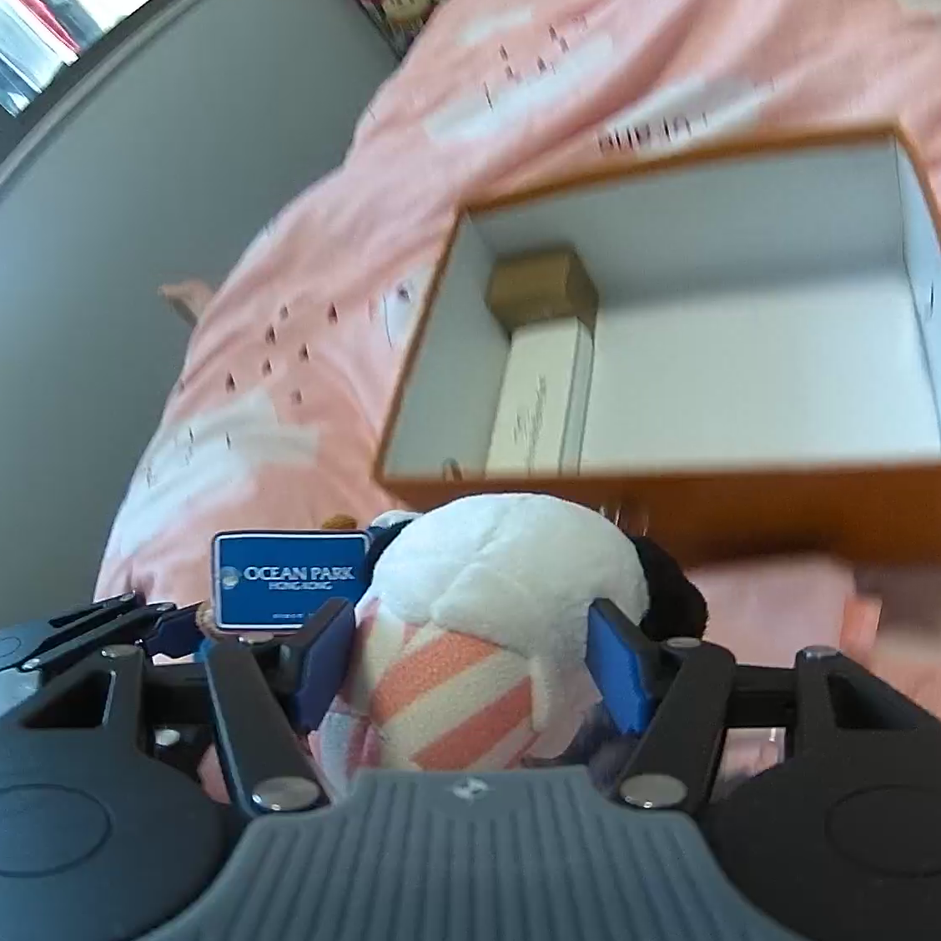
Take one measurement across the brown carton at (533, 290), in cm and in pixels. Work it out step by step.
Real span ~ 7.9 cm
Edge pixels: (485, 296), (594, 283)
Apparent span = sqrt((594 - 485)**2 + (296 - 283)**2) = 110 px
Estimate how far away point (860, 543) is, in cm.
25.4
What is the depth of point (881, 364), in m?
0.318
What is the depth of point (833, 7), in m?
0.373
